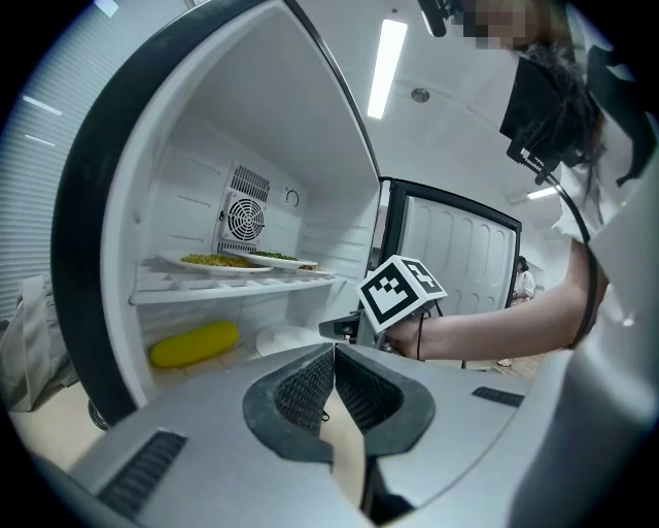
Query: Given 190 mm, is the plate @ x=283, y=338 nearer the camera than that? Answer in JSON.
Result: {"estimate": false}
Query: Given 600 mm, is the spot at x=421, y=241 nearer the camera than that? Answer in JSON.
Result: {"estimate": true}
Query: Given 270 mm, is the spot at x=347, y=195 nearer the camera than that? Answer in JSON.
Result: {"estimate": false}
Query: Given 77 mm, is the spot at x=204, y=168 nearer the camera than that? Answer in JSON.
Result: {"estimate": false}
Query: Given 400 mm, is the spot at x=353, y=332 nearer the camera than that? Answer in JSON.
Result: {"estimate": true}
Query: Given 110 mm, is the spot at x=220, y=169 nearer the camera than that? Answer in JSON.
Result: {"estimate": false}
